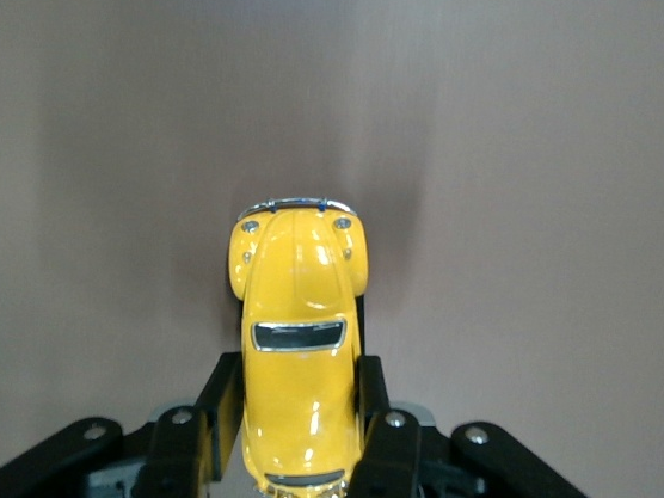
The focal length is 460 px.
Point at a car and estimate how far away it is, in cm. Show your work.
Pixel: (297, 256)
Opposite edges: (241, 348), (361, 348)
Span in pixels = 361 − 241 = 120 px
Physical span ≈ 3.8 cm
Depth = focal length × physical span / span in pixels = 460 × 3.8 / 120 = 14.6 cm
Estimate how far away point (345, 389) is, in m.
0.145
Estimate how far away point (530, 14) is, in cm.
16.7
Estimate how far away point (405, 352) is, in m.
0.178
